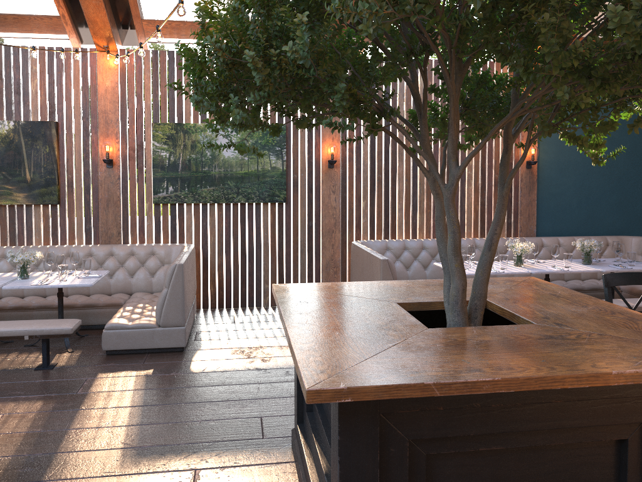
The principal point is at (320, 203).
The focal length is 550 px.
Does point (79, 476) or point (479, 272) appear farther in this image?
point (79, 476)

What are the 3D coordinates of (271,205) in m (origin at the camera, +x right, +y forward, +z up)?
(-0.63, 7.11, -0.03)

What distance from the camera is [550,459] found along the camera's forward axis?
2178 mm

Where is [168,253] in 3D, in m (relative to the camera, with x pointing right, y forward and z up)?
(-1.84, 6.73, -0.61)

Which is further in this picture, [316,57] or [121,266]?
[121,266]

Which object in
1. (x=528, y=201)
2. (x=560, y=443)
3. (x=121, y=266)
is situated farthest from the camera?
(x=528, y=201)

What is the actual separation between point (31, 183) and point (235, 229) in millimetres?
2464

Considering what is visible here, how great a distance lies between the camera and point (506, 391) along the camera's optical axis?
1869mm

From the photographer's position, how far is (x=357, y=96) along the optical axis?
258 centimetres

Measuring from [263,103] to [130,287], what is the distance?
4.81 metres

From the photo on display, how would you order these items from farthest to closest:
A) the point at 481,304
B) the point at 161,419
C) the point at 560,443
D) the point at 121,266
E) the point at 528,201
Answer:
the point at 528,201 → the point at 121,266 → the point at 161,419 → the point at 481,304 → the point at 560,443

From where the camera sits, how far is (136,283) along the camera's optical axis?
21.6ft

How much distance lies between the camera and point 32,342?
5.62m

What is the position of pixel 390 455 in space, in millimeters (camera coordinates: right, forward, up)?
(249, 1995, -905)

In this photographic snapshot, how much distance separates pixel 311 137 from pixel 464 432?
543cm

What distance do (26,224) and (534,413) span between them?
20.9 ft

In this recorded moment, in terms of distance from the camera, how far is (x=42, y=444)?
3487 millimetres

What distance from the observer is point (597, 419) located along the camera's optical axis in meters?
2.11

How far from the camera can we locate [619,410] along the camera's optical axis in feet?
6.97

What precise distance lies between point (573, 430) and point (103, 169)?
6.04 metres

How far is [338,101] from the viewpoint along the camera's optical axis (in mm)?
2389

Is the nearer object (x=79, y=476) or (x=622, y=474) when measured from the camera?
(x=622, y=474)

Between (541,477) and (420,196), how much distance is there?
5.38m
